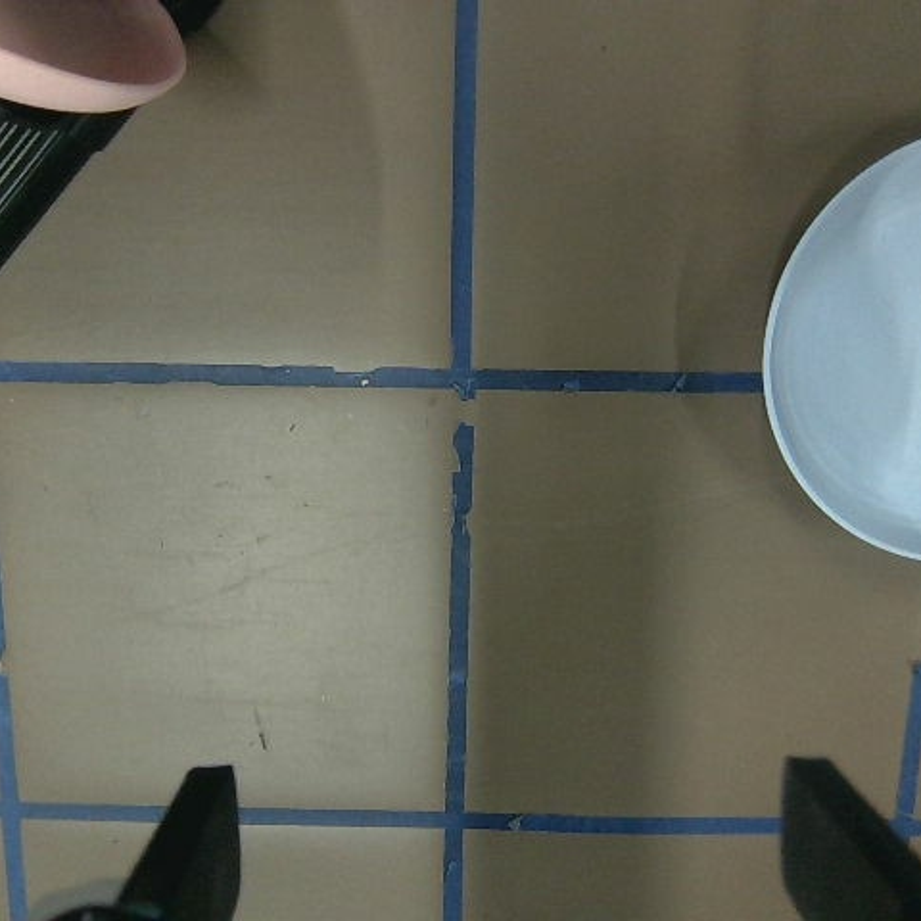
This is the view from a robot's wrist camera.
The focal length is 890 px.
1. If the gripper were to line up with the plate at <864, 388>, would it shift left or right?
right
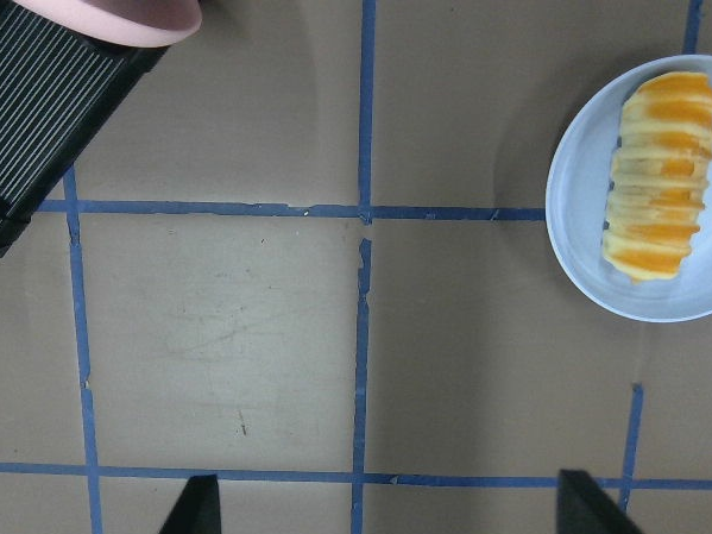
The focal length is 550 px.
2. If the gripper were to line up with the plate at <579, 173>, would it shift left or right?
right
